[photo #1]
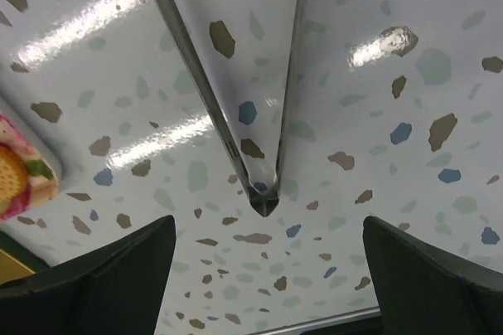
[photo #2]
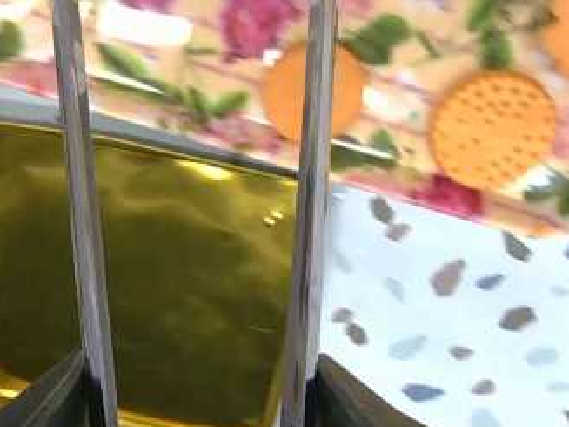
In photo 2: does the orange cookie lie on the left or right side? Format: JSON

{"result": "right"}

